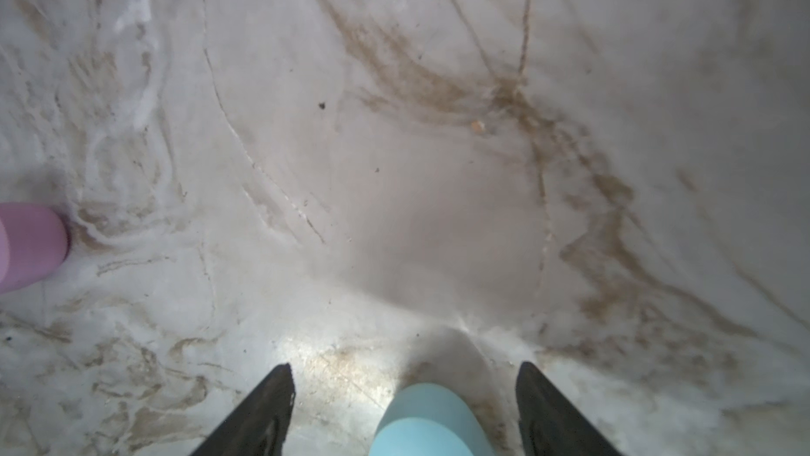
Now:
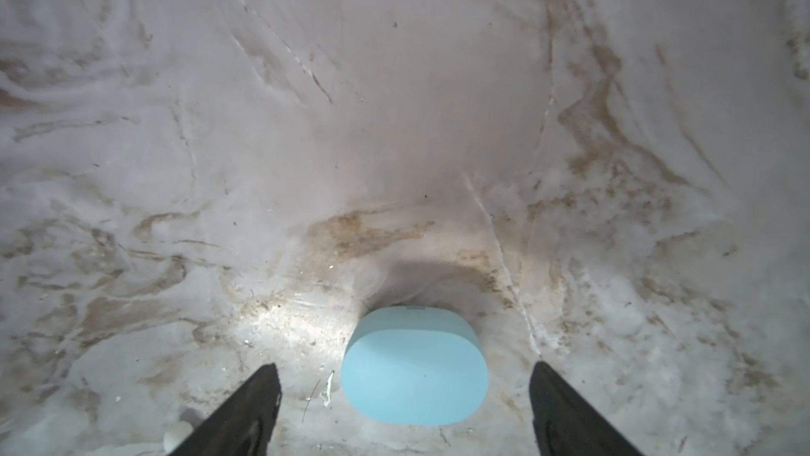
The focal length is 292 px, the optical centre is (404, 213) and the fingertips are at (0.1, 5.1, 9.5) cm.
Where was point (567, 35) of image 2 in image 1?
[560, 167]
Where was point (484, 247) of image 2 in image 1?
[486, 396]
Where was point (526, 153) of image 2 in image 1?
[526, 294]
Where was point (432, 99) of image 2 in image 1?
[418, 238]
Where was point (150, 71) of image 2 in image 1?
[185, 220]
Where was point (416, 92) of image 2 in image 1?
[402, 231]
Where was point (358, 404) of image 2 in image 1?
out of view
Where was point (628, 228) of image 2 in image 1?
[675, 389]
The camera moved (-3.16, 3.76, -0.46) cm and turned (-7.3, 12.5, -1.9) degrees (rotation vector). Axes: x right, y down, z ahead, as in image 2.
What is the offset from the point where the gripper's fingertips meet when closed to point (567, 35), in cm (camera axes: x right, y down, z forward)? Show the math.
In image 1: (560, 167)
Lens distortion: small, but non-square pixels can throw off triangulation
Depth by eye ≈ 11.4 cm
Right of the camera ≈ 6.4 cm
Down from the camera ≈ -6.5 cm
Offset = (right, down, depth) - fingertips = (6.4, -6.5, 11.4) - (0.1, 5.1, 9.5) = (6.3, -11.6, 1.9) cm
Would closing now pinch that exact spot? no
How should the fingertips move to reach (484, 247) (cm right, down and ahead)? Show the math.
In image 1: (486, 396)
Lens distortion: small
Corrected for the turn = (486, 396) rotated by (7.3, -12.5, 1.9) degrees = (412, 344)
Shift in y = 344 - 247 = 97 px
Pixels from centre = 344 - 213 = 131 px
Depth = (focal length · move down - pixels from centre · move ahead) / shift = (292 · 3.76 - 131 · (-0.46)) / 97 = (1097.92 - (-60.26)) / 97 = 1158.18 / 97 = 11.9 cm
Right of the camera = (x - centre x) · depth / focal length = (484 - 404) · 11.9 / 292 = 3.3 cm
Down from the camera = (y - centre y) · depth / focal length = (247 - 213) · 11.9 / 292 = 1.4 cm
Offset = (right, down, depth) - fingertips = (3.3, 1.4, 11.9) - (0.1, 5.1, 9.5) = (3.2, -3.7, 2.4) cm
Would closing now pinch that exact spot? no
